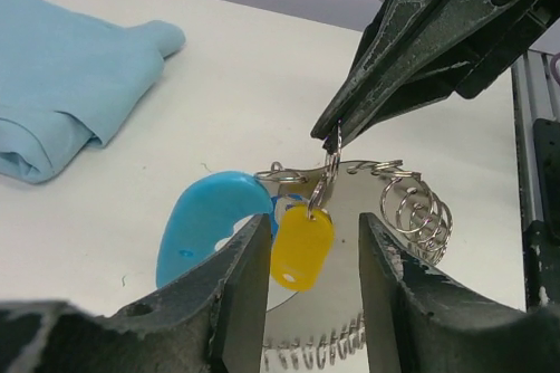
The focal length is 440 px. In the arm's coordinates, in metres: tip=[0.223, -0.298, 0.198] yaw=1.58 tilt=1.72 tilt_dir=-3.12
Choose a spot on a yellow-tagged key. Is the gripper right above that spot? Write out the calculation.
Yellow-tagged key: at (305, 239)
Going straight down, the gripper lands at: (308, 278)
Error right in the image ~ -0.002 m
Error up in the image ~ 0.008 m
Image right, in the arm's axes = (cos(yaw), sin(yaw)) = (cos(1.58), sin(1.58)) = (-0.009, 1.000)
Image up, in the arm's axes = (-sin(yaw), cos(yaw)) = (-1.000, -0.009)
Move = error right * image right + error up * image up = -0.002 * (-0.009, 1.000) + 0.008 * (-1.000, -0.009) = (-0.008, -0.002) m
Target = tip + move = (0.223, -0.298) + (-0.008, -0.002) = (0.215, -0.300) m
Length of the move = sqrt((-0.008)**2 + (-0.002)**2) = 0.008 m
Lined up (within 0.02 m)? 0.008 < 0.02, so yes
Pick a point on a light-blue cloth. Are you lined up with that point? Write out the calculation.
Light-blue cloth: at (51, 77)
Going straight down, the gripper lands at: (308, 278)
Error right in the image ~ -0.261 m
Error up in the image ~ 0.292 m
Image right, in the arm's axes = (cos(yaw), sin(yaw)) = (cos(1.58), sin(1.58)) = (-0.009, 1.000)
Image up, in the arm's axes = (-sin(yaw), cos(yaw)) = (-1.000, -0.009)
Move = error right * image right + error up * image up = -0.261 * (-0.009, 1.000) + 0.292 * (-1.000, -0.009) = (-0.290, -0.264) m
Target = tip + move = (0.223, -0.298) + (-0.290, -0.264) = (-0.067, -0.562) m
Length of the move = sqrt((-0.290)**2 + (-0.264)**2) = 0.392 m
Lined up (within 0.02 m)? 0.392 >= 0.02, so no
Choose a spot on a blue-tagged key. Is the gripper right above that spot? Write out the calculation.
Blue-tagged key: at (215, 202)
Going straight down, the gripper lands at: (308, 278)
Error right in the image ~ -0.038 m
Error up in the image ~ 0.021 m
Image right, in the arm's axes = (cos(yaw), sin(yaw)) = (cos(1.58), sin(1.58)) = (-0.009, 1.000)
Image up, in the arm's axes = (-sin(yaw), cos(yaw)) = (-1.000, -0.009)
Move = error right * image right + error up * image up = -0.038 * (-0.009, 1.000) + 0.021 * (-1.000, -0.009) = (-0.021, -0.038) m
Target = tip + move = (0.223, -0.298) + (-0.021, -0.038) = (0.202, -0.336) m
Length of the move = sqrt((-0.021)**2 + (-0.038)**2) = 0.043 m
Lined up (within 0.02 m)? 0.043 >= 0.02, so no
